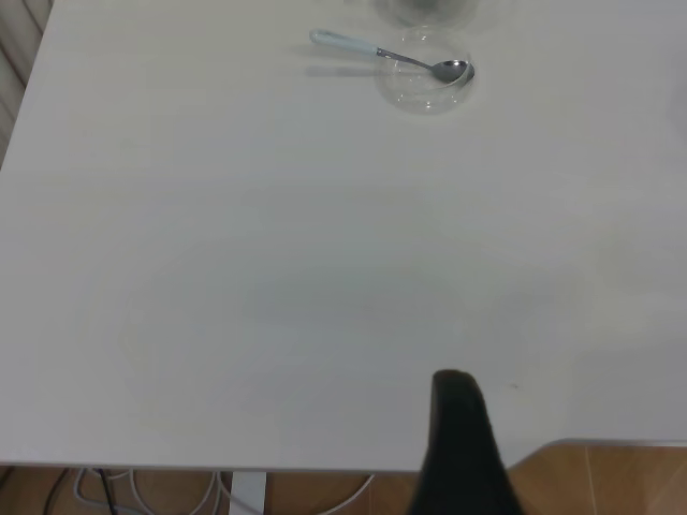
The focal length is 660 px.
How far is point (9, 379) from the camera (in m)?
0.470
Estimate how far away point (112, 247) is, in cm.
51.6
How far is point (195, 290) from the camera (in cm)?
49.8
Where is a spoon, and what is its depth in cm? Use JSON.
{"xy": [449, 70], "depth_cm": 58.9}
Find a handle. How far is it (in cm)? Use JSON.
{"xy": [320, 37], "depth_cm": 59.6}
